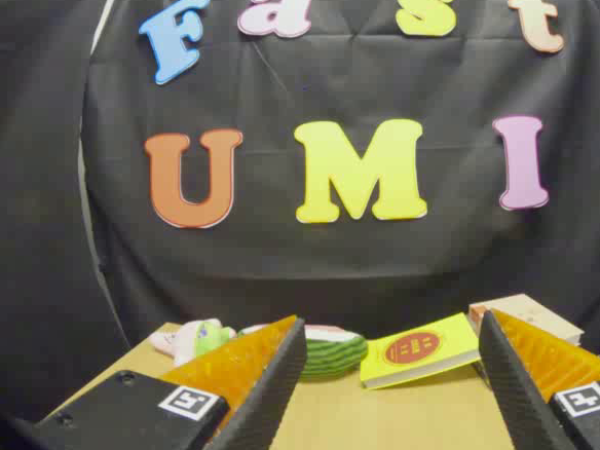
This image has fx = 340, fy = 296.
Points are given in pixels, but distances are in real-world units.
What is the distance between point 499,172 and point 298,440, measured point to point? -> It comes to 92.9 cm.
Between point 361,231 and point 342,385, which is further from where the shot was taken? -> It's point 361,231.
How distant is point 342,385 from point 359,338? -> That's roughly 13.6 cm.
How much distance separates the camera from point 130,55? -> 102.6 cm from the camera.
